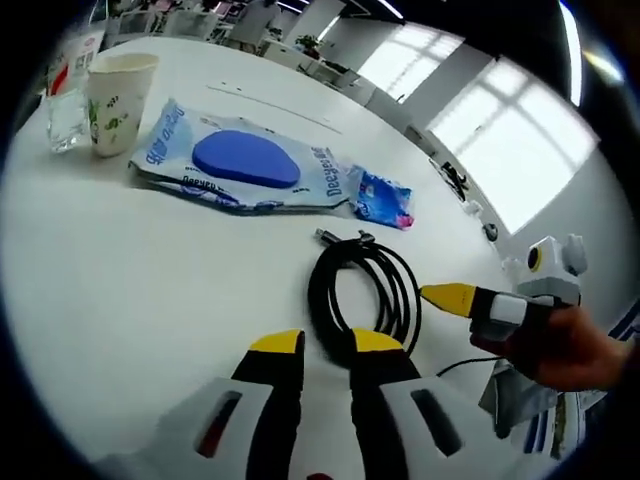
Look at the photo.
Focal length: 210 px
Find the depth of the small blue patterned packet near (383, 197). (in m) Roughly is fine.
0.30 m
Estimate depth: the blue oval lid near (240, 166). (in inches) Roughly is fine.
7 in
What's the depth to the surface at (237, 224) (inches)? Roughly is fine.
6 in
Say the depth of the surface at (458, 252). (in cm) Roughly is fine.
43 cm
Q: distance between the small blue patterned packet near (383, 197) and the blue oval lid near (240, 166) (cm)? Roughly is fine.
20 cm
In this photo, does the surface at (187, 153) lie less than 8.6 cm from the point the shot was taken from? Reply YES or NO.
NO
